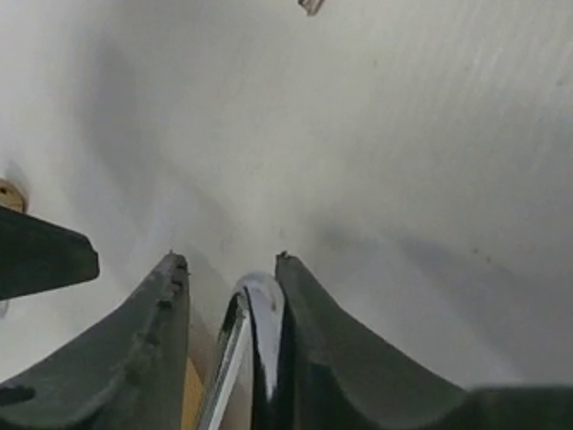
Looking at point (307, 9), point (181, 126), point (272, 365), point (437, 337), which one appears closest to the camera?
point (272, 365)

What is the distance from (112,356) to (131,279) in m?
0.155

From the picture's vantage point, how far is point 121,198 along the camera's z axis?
0.792 feet

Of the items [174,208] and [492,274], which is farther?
[174,208]

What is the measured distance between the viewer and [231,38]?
19.3 centimetres

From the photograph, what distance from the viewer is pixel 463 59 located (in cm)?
14.0

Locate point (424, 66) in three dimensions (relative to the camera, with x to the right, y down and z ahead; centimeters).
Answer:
(3.0, -3.2, 14.7)

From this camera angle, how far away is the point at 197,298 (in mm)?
210

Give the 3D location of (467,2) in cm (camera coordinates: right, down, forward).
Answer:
(3.7, -4.4, 13.9)

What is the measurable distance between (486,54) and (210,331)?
11.6 centimetres

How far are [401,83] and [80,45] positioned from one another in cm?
15.7

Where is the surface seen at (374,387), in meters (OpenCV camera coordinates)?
(0.010, 0.020, 0.078)

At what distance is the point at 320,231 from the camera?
171 mm

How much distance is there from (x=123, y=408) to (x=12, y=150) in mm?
274

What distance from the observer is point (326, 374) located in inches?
3.28

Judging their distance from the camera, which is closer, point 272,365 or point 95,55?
point 272,365

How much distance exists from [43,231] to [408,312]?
12.0 centimetres

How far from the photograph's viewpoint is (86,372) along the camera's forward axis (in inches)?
3.20

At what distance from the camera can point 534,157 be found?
131mm

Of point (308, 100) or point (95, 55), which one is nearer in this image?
point (308, 100)

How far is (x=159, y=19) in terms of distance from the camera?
219mm

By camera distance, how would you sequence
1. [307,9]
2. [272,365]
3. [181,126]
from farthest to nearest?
[181,126] > [307,9] > [272,365]
